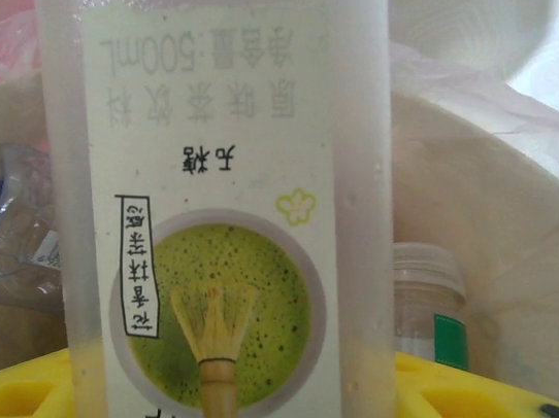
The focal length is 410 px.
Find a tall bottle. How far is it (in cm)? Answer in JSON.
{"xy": [216, 88], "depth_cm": 5.5}
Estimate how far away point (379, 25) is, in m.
0.059
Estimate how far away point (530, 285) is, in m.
0.136
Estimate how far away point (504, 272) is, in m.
0.143
